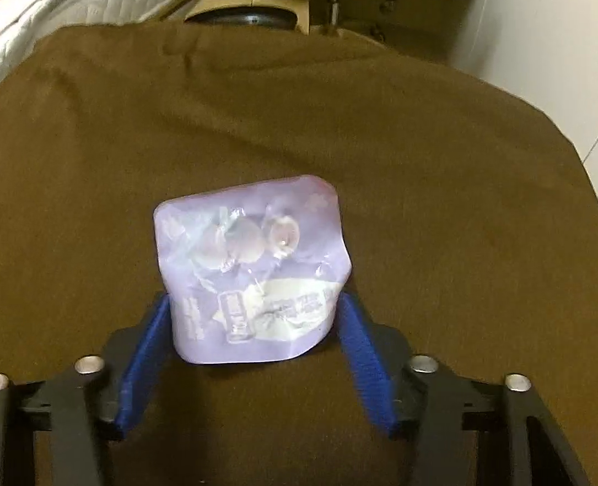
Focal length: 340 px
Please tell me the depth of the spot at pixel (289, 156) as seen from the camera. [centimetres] Around 17.2 centimetres.
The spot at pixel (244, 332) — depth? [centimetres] That's 11.2 centimetres.
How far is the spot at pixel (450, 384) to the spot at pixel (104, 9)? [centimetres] roughly 80.2 centimetres
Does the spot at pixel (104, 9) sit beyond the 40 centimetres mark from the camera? yes
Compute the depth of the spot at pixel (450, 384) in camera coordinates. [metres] I'd estimate 0.071 metres.
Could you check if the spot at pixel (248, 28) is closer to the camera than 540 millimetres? yes
